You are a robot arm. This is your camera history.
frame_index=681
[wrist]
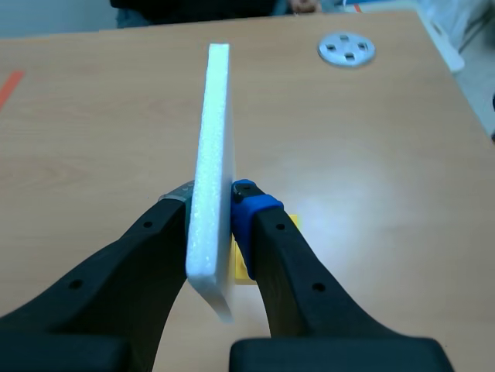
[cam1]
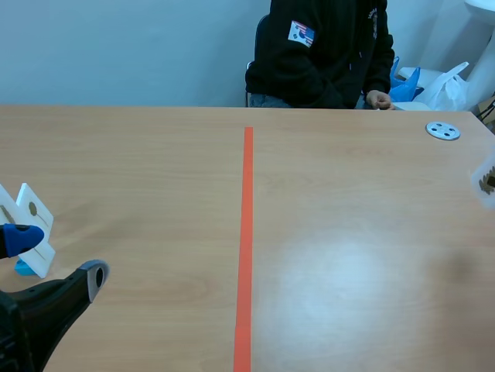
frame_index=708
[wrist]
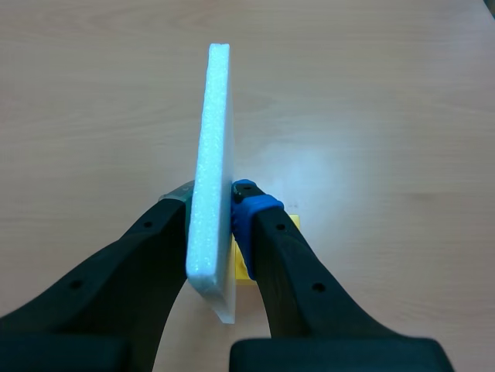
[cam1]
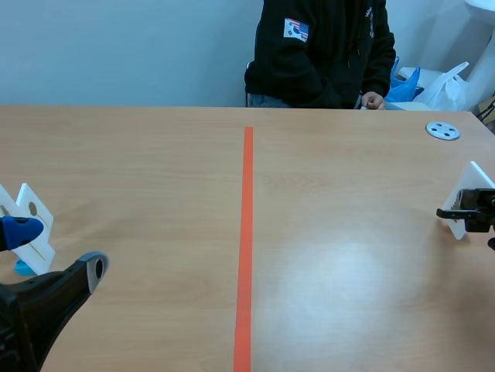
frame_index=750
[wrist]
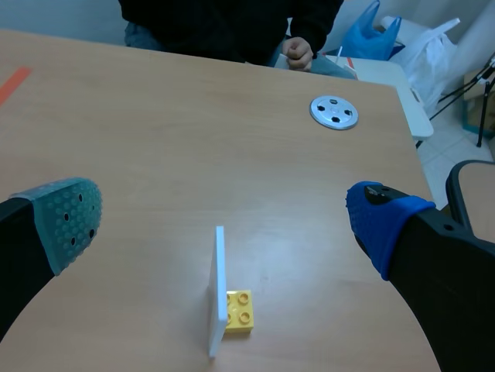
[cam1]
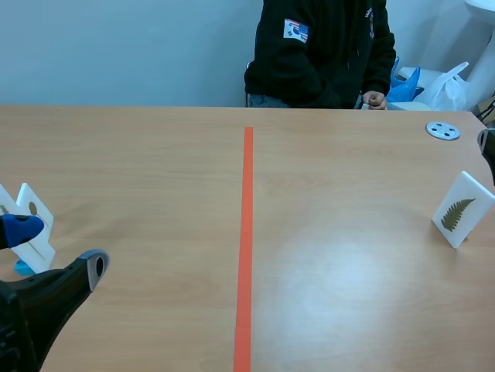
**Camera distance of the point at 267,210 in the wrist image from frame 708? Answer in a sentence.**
The estimated depth of the point at 267,210 in the wrist image from frame 708 from the camera is 0.10 meters.

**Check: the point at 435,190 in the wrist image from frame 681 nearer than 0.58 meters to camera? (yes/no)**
Yes.

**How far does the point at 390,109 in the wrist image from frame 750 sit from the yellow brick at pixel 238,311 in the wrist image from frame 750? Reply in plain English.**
Straight-line distance, the yellow brick at pixel 238,311 in the wrist image from frame 750 to the point at 390,109 in the wrist image from frame 750: 0.41 meters.

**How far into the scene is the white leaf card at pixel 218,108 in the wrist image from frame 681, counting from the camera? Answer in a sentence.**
The distance from the camera to the white leaf card at pixel 218,108 in the wrist image from frame 681 is 0.10 meters.

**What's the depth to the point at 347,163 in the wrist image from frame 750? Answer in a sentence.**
The point at 347,163 in the wrist image from frame 750 lies at roughly 0.42 meters from the camera.

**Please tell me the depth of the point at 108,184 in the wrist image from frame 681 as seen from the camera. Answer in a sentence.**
The point at 108,184 in the wrist image from frame 681 is at a depth of 0.32 meters.

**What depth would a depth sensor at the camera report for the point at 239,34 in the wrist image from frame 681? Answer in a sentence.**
The distance between the lens and the point at 239,34 in the wrist image from frame 681 is 0.46 meters.

